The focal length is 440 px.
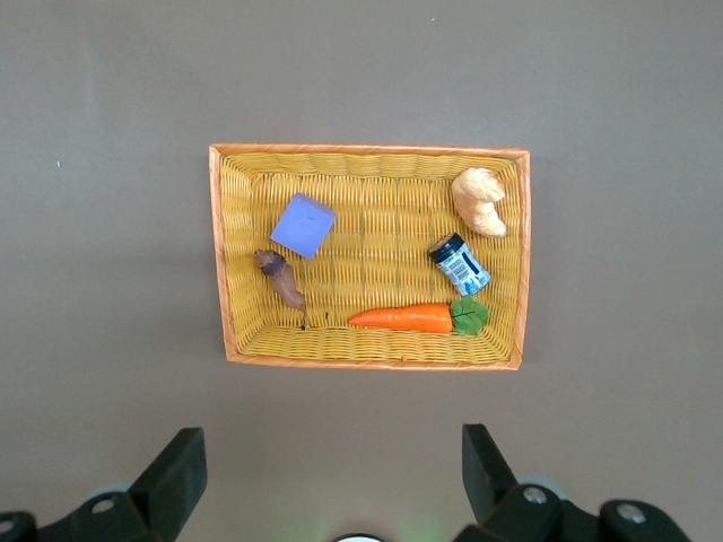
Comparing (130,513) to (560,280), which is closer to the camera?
(130,513)

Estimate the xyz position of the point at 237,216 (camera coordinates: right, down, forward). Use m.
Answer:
(-0.165, -0.074, 0.571)

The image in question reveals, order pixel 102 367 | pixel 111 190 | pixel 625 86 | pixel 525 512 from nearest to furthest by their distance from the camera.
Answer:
pixel 525 512
pixel 625 86
pixel 111 190
pixel 102 367

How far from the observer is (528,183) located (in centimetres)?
53.5

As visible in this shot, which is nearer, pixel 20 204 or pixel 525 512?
pixel 525 512

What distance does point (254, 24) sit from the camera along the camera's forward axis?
0.566m

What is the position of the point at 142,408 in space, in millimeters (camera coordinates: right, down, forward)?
(-339, 208, 665)

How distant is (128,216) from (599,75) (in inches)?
26.29

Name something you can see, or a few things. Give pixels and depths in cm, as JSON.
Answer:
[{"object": "purple cube", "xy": [303, 224], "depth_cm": 54.5}, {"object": "flat yellow wicker tray", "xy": [373, 150], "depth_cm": 52.6}]

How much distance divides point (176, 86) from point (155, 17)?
0.292 ft

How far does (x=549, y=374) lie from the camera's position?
2.104 ft

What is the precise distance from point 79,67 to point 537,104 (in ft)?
2.012

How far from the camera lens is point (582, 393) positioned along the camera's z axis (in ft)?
2.117

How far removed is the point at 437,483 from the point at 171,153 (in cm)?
62.7

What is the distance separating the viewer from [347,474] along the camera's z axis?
676 mm

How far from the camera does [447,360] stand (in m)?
0.581

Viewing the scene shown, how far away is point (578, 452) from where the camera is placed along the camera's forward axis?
0.662 metres

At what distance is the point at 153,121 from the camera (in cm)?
59.1
